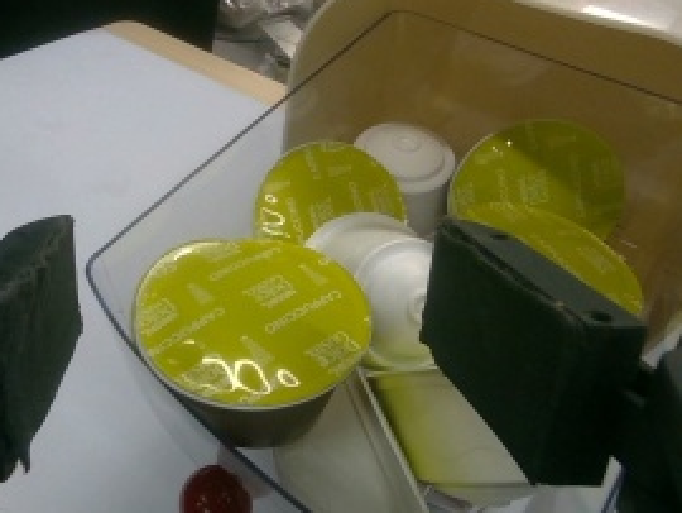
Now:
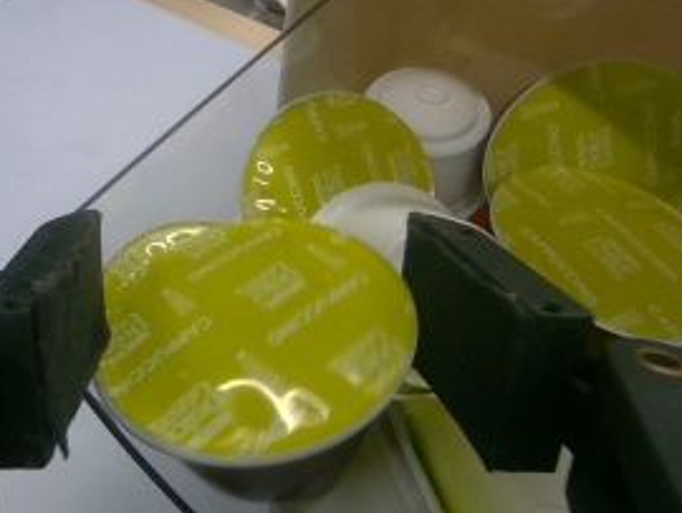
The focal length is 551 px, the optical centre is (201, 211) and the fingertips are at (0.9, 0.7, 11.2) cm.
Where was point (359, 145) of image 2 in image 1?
[347, 183]
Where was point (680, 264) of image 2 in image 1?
[594, 276]
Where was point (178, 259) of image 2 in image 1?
[201, 261]
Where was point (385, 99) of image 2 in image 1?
[368, 147]
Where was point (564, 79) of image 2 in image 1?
[507, 134]
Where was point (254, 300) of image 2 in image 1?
[256, 299]
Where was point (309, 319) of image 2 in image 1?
[295, 318]
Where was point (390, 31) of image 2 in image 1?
[375, 94]
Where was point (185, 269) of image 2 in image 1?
[206, 270]
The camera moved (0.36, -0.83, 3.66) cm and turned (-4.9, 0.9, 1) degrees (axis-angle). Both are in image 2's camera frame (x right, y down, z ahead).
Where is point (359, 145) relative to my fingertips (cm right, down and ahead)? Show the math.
Same point in image 1: (347, 183)
Lens distortion: small
With the camera's turn undone = (347, 183) rotated by (4.9, -0.9, -1) degrees = (338, 133)
Shift in x = 338 - 359 = -21 px
Pixels from centre = 338 - 201 = 137 px
Depth = (focal length * move right - pixels from centre * move ahead) / shift = (551 * 0.36 - 137 * 3.66) / (-21) = (198.36 - 501.42) / (-21) = -303.06 / (-21) = 14.4 cm
Right of the camera = (x - centre x) * depth / focal length = (359 - 201) * 14.4 / 551 = 4.1 cm
Down from the camera = (y - centre y) * depth / focal length = (145 - 211) * 14.4 / 551 = -1.7 cm
Offset = (right, down, depth) - fingertips = (4.1, -1.7, 14.4) - (0.9, 0.7, 11.2) = (3.2, -2.4, 3.2) cm
Between the fingers? no
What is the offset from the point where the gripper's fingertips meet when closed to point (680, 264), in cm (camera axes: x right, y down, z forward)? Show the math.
Same point in image 1: (594, 276)
Lens distortion: small
With the camera's turn undone = (594, 276) rotated by (4.9, -0.9, -1) degrees = (580, 221)
Shift in x = 580 - 680 = -100 px
Pixels from centre = 580 - 201 = 379 px
Depth = (focal length * move right - pixels from centre * move ahead) / shift = (551 * 0.36 - 379 * 3.66) / (-100) = (198.36 - 1387.14) / (-100) = -1188.78 / (-100) = 11.9 cm
Right of the camera: about 10.5 cm
Down from the camera: about 1.1 cm
Offset = (right, down, depth) - fingertips = (10.5, 1.1, 11.9) - (0.9, 0.7, 11.2) = (9.6, 0.4, 0.7) cm
Between the fingers? no
